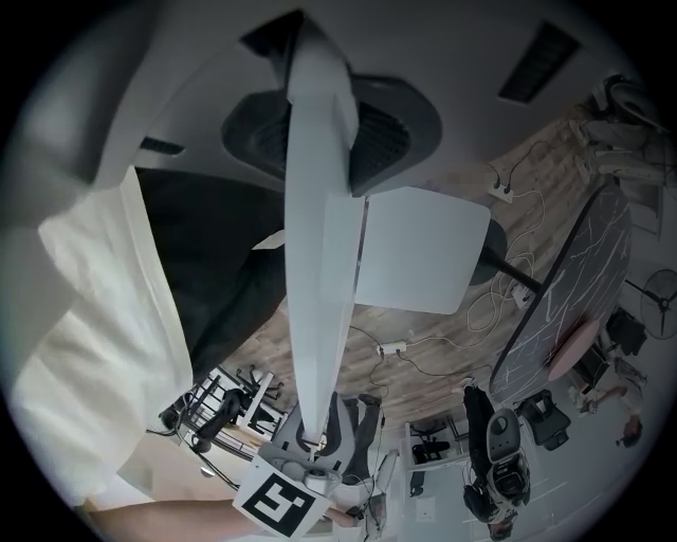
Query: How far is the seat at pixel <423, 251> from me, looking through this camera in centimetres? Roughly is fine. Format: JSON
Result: {"value_cm": 42}
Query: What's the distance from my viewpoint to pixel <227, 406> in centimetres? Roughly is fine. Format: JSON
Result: {"value_cm": 118}
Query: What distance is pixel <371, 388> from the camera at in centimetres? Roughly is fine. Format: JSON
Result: {"value_cm": 141}
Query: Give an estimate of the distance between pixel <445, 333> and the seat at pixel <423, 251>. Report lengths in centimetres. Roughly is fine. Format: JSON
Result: {"value_cm": 99}
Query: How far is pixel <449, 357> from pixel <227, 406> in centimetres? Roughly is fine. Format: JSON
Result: {"value_cm": 222}
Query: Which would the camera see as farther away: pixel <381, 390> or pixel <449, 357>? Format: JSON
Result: {"value": "pixel <381, 390>"}
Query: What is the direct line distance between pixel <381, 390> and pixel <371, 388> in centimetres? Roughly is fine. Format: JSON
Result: {"value_cm": 12}
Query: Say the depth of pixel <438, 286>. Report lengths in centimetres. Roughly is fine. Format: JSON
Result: {"value_cm": 45}
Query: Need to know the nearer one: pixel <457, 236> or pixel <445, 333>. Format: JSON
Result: {"value": "pixel <457, 236>"}
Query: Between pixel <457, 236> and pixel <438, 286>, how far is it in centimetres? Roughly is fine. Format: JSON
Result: {"value_cm": 16}
